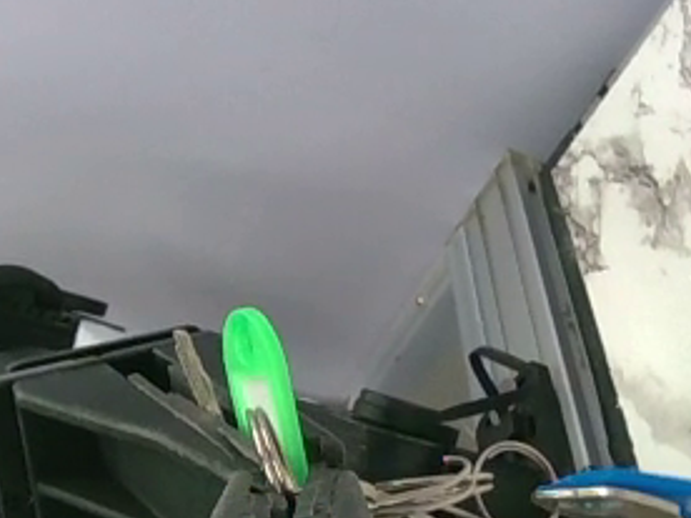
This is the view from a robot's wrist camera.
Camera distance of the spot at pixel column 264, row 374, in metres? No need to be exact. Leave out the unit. 0.16
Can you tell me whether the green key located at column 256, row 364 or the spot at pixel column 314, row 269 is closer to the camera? green key located at column 256, row 364
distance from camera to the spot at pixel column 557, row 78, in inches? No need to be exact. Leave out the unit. 26
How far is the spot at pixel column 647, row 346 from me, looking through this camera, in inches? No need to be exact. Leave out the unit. 19
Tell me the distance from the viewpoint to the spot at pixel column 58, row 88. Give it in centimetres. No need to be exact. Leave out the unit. 67
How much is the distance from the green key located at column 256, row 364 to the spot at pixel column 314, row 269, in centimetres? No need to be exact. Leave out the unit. 62
